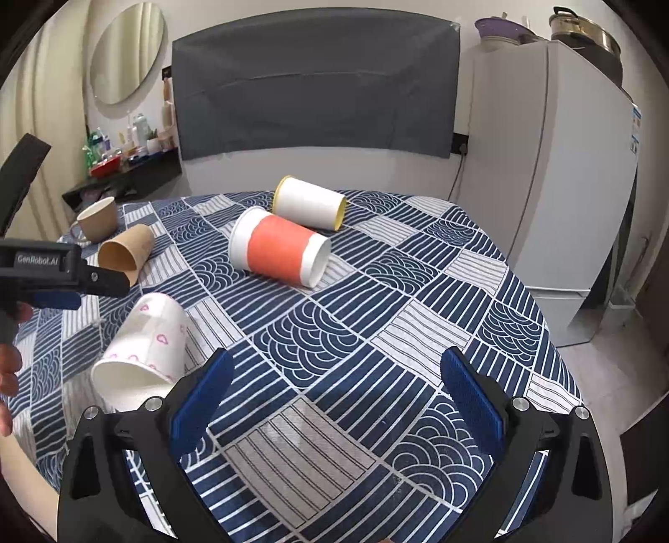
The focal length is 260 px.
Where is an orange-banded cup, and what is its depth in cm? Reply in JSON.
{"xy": [270, 246], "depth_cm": 24.1}
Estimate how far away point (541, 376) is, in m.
0.171
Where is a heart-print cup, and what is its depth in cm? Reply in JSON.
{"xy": [159, 364], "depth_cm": 12.9}
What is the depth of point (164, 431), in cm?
5.3
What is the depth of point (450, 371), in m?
0.100
